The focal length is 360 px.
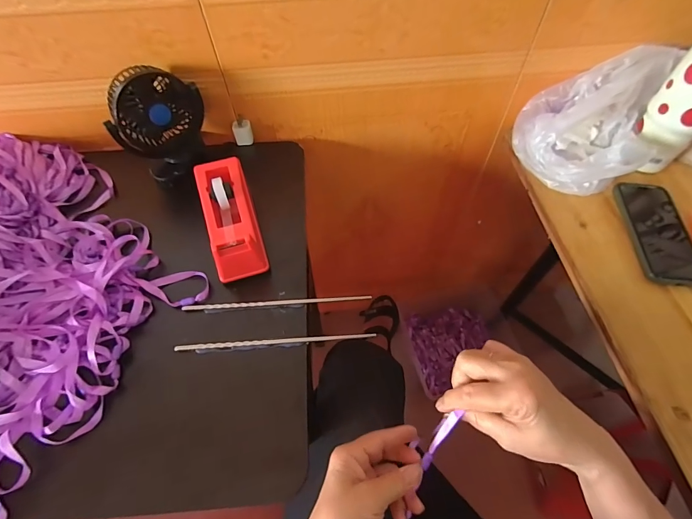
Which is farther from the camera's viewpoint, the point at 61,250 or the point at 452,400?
the point at 61,250

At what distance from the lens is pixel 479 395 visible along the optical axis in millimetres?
302

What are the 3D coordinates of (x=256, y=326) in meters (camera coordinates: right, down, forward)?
(-0.104, 0.078, 0.419)

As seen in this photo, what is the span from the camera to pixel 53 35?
465 millimetres

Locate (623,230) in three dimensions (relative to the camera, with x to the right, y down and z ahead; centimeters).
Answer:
(39.1, -4.1, 50.4)

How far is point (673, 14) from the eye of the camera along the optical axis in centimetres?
50.5

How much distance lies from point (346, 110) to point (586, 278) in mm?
436

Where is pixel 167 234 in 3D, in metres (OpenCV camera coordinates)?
(-0.276, -0.038, 0.558)

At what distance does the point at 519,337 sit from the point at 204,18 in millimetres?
1059

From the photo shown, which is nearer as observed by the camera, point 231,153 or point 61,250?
point 61,250

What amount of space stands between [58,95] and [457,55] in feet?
1.976

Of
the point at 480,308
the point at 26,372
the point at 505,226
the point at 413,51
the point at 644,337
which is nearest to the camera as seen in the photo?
the point at 26,372

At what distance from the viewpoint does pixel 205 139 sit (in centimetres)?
57.3

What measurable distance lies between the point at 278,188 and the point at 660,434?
2.044 ft

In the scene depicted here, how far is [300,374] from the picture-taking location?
388 mm

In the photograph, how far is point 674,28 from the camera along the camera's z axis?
1.713ft

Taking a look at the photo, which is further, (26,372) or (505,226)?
(505,226)

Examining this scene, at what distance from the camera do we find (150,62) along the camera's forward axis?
49.9 cm

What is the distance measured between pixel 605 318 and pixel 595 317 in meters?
0.013

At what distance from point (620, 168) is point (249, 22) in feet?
1.717

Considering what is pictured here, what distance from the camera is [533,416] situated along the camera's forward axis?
28.3cm

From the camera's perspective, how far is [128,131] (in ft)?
1.579

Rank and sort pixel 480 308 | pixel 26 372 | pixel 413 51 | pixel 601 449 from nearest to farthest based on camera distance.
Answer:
pixel 601 449 < pixel 26 372 < pixel 413 51 < pixel 480 308
